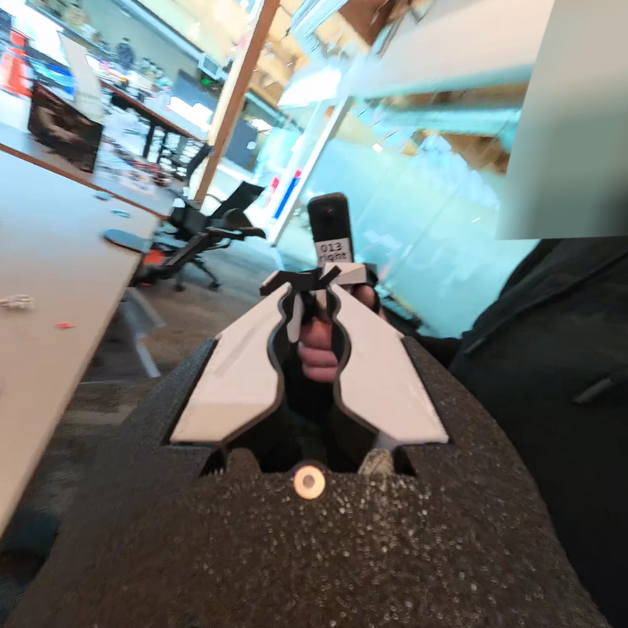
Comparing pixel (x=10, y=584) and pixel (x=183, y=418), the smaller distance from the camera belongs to pixel (x=183, y=418).
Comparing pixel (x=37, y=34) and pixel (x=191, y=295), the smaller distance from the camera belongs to pixel (x=191, y=295).
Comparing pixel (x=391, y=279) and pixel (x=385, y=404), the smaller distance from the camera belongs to pixel (x=385, y=404).
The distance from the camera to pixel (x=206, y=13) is four hundred twenty-two centimetres.
